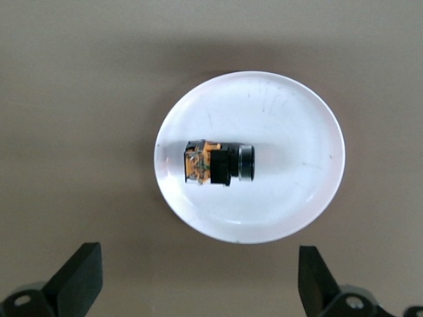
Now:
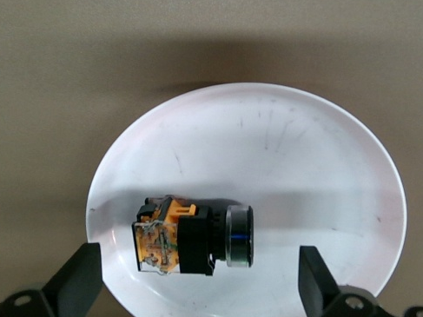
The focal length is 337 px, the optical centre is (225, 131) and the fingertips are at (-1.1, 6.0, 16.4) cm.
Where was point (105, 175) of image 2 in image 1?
[166, 126]
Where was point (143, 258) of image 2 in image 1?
[189, 174]
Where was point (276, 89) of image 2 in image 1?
[270, 75]
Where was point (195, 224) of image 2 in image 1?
[220, 154]
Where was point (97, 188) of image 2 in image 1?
[162, 132]
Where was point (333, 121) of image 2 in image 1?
[303, 95]
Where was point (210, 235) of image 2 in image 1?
[229, 161]
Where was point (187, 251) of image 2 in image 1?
[215, 170]
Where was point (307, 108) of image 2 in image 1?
[288, 87]
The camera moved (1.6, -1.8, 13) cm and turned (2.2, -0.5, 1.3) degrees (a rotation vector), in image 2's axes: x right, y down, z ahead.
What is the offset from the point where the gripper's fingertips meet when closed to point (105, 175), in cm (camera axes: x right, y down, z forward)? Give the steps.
Match in image 1: (166, 126)
Lens distortion: small
With the camera's turn undone = (166, 126) rotated by (-2.2, 0.5, -1.3) degrees = (169, 140)
Shift in x = 169 − 105 = 64 px
Pixels from centre = 169 − 225 = -56 px
Depth = (focal length × move right − pixels from centre × move ahead) / shift = (337 × 1.6 − (-56) × 13) / 64 = (539.2 − (-728)) / 64 = 1267.2 / 64 = 19.8 cm
Right of the camera = (x − centre x) × depth / focal length = (105 − 225) × 19.8 / 337 = -7.1 cm
Down from the camera = (y − centre y) × depth / focal length = (175 − 131) × 19.8 / 337 = 2.6 cm
From the fingertips = (right, down, depth) − fingertips = (-7.1, 2.6, 19.8) − (-1.1, 6.0, 16.4) = (-6.0, -3.4, 3.4) cm
Between the fingers? no
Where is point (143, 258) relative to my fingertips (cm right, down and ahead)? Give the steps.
Match in image 1: (189, 174)
Lens distortion: small
With the camera's turn undone = (189, 174) rotated by (-2.2, 0.5, -1.3) degrees = (193, 188)
Shift in y = 188 − 258 = -70 px
Pixels from centre = 188 − 131 = 57 px
Depth = (focal length × move down − pixels from centre × move ahead) / shift = (337 × (-1.8) − 57 × 13) / (-70) = (-606.6 − 741) / (-70) = -1347.6 / (-70) = 19.3 cm
Right of the camera = (x − centre x) × depth / focal length = (143 − 225) × 19.3 / 337 = -4.7 cm
Down from the camera = (y − centre y) × depth / focal length = (258 − 131) × 19.3 / 337 = 7.3 cm
From the fingertips = (right, down, depth) − fingertips = (-4.7, 7.3, 19.3) − (-1.1, 6.0, 16.4) = (-3.6, 1.3, 2.9) cm
Between the fingers? no
